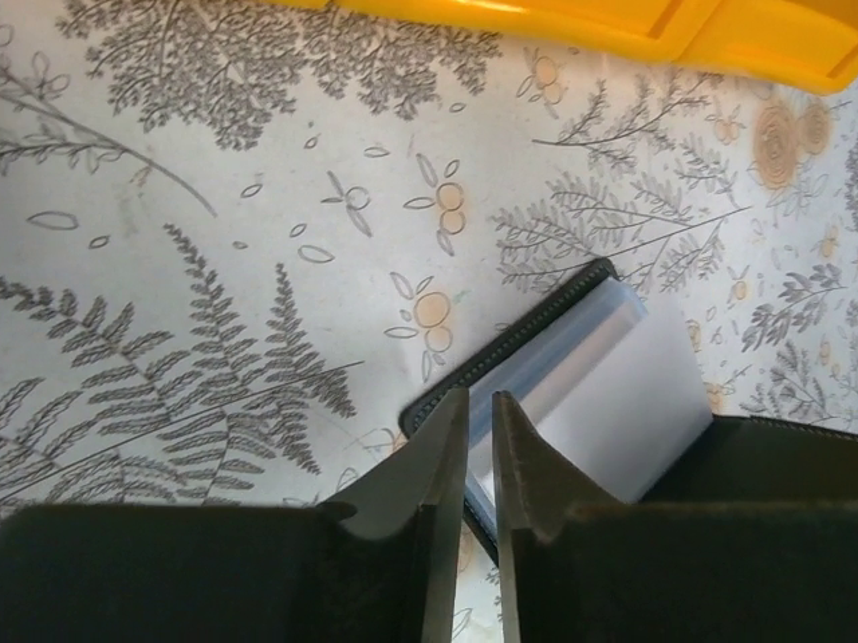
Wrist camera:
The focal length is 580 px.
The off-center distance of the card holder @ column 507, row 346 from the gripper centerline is 0.8 centimetres to the right.
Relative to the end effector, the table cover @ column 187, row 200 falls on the left.
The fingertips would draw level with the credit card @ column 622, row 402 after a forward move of 3.5 centimetres.
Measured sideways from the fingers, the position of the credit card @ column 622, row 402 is 5.2 centimetres to the right.
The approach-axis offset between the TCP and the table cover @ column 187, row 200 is 3.5 centimetres.
